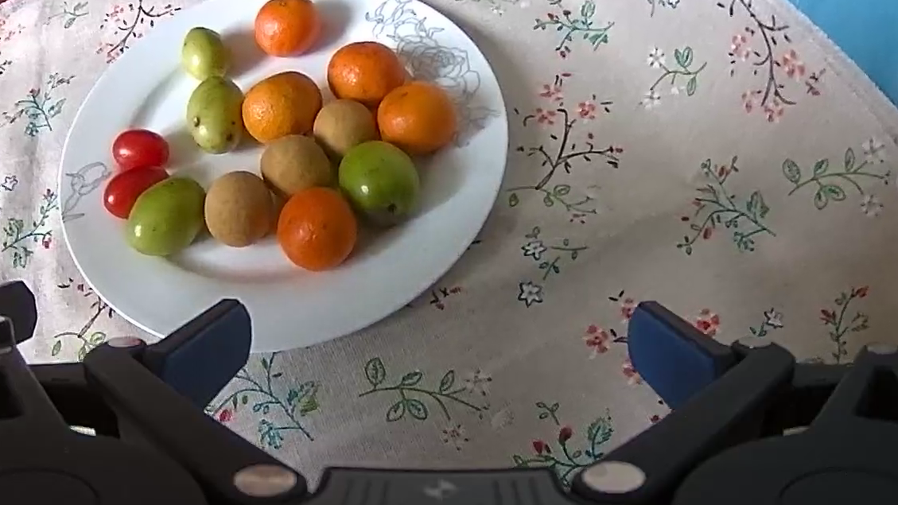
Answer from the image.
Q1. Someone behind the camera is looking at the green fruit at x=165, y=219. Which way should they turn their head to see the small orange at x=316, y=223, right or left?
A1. Right

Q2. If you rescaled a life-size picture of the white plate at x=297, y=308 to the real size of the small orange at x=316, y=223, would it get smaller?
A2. Yes

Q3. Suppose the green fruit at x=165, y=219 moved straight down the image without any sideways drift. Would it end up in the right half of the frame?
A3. No

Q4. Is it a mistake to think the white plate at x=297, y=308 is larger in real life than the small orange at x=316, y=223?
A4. No

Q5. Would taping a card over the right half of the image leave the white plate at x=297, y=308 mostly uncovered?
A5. Yes

